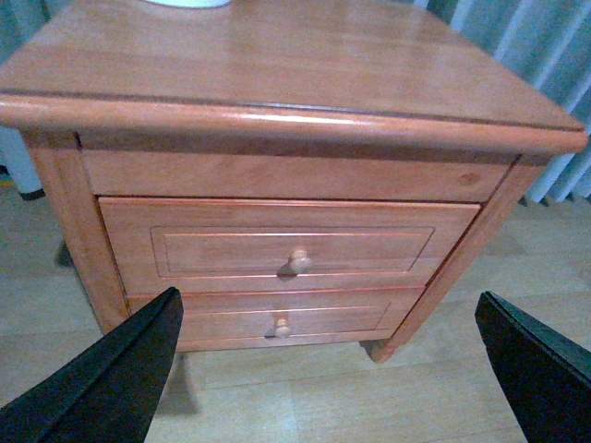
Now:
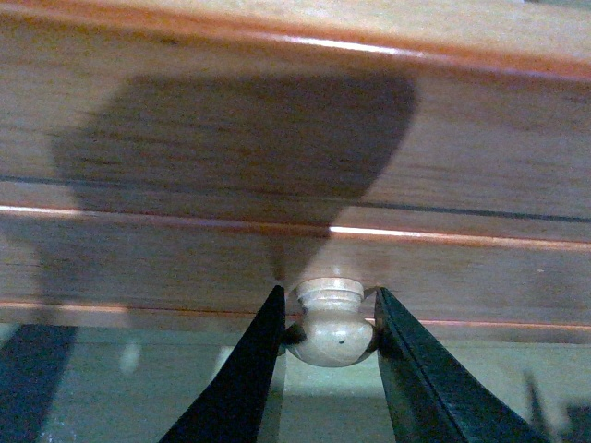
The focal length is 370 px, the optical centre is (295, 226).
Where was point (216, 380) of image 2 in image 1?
on the gripper
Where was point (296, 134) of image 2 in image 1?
out of view
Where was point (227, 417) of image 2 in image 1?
on the gripper
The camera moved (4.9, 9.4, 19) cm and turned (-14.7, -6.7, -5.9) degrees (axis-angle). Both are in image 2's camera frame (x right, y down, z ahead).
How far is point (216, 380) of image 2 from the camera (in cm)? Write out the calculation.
In image 1: it moves with the camera, so can't triangulate
Depth ≈ 6.7 cm
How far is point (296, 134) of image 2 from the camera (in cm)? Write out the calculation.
In image 1: out of view, so can't triangulate
Depth ≈ 5.4 cm
